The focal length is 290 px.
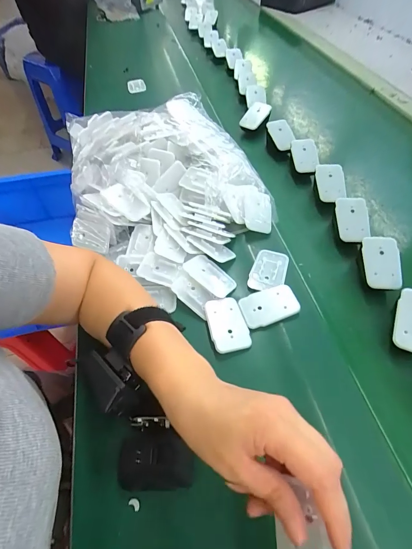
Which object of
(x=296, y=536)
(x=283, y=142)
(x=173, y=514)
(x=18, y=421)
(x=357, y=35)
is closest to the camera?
(x=296, y=536)

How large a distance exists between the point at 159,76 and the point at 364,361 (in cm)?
89.4

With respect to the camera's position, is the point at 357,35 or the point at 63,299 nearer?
the point at 63,299

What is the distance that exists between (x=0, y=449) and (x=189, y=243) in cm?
29.5

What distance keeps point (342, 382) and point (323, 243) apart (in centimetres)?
19.4

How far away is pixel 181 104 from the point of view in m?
0.528

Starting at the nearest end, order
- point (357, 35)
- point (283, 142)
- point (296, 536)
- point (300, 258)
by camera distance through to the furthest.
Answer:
point (296, 536) < point (300, 258) < point (283, 142) < point (357, 35)

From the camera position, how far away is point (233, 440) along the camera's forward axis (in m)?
0.186

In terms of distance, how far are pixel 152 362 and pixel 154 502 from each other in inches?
5.51

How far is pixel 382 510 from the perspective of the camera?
10.85 inches

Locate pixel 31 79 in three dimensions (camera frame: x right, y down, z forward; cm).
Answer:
(-78.2, -87.4, 132.0)

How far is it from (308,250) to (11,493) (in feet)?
1.317

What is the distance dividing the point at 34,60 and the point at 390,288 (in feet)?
5.050

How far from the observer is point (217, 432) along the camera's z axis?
0.629 feet

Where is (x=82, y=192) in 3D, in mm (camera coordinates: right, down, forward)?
(-187, -125, 446)

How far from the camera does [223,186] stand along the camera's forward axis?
1.365 feet

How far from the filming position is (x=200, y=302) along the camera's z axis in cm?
36.9

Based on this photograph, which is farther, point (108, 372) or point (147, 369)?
point (108, 372)

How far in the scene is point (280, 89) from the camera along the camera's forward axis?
805 mm

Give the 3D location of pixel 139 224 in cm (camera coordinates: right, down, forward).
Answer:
(-10.0, -7.5, 44.4)

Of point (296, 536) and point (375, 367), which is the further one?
point (375, 367)

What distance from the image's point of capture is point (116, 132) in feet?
1.580

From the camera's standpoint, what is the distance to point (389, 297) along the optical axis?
0.355 m
